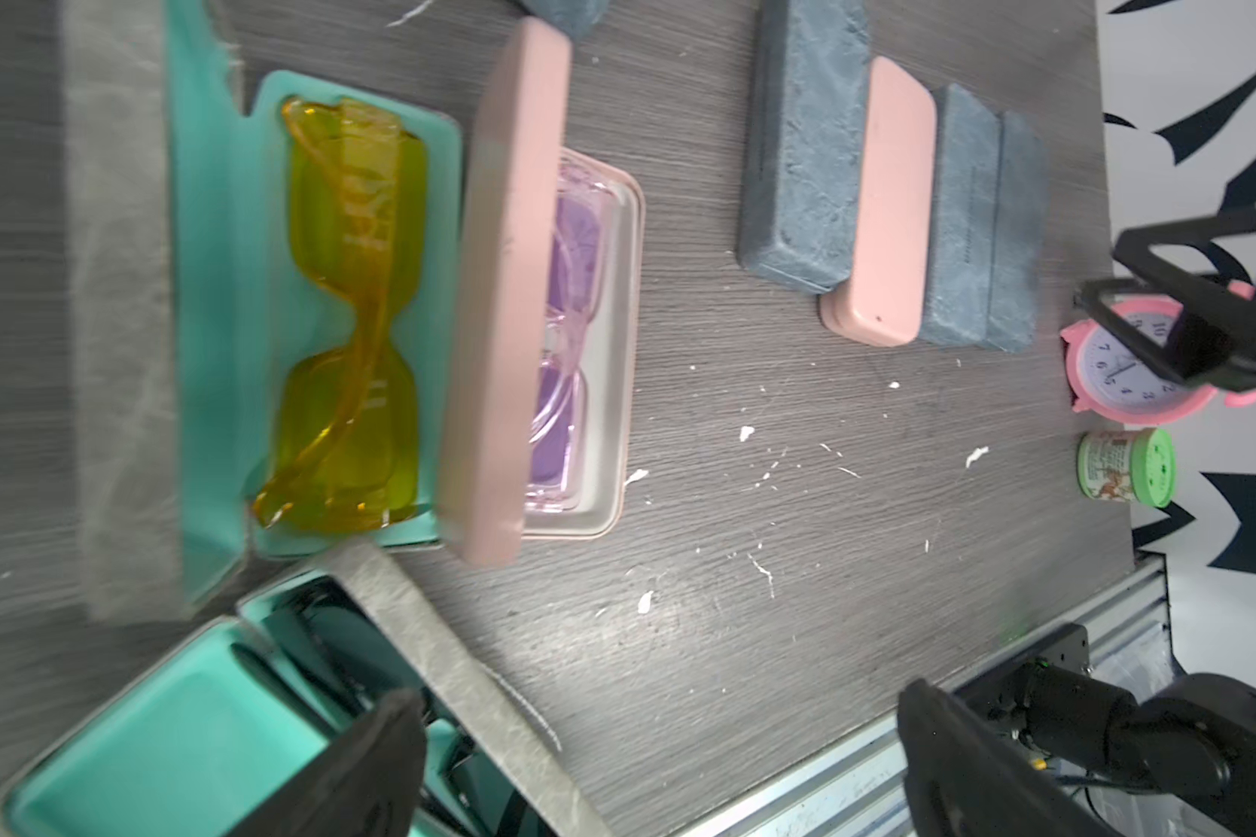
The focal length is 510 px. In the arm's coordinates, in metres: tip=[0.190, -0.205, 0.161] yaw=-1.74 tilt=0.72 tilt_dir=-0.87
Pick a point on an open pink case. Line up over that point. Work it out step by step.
Open pink case: pixel (506, 311)
Where the gripper would land: (488, 576)
Gap right in the picture ≈ -0.014 m, after correcting for the viewing angle (in raw pixels, the point is right of the landing spot)
Gap up in the picture ≈ 0.088 m
Picture right, in the arm's axes = (cos(yaw), sin(yaw)) = (cos(-1.74), sin(-1.74)) = (-0.168, -0.986)
Picture up, in the arm's axes = (-sin(yaw), cos(yaw)) = (0.986, -0.168)
Move = gap right * picture right + gap up * picture up = -0.014 * (-0.168, -0.986) + 0.088 * (0.986, -0.168) = (0.089, -0.001) m
Goal = tip + move = (0.190, -0.205) + (0.089, -0.001) = (0.279, -0.206) m
Length of the move = sqrt(0.089^2 + (-0.001)^2) = 0.089 m
Already lined up (within 0.02 m)? 0.089 >= 0.02, so no
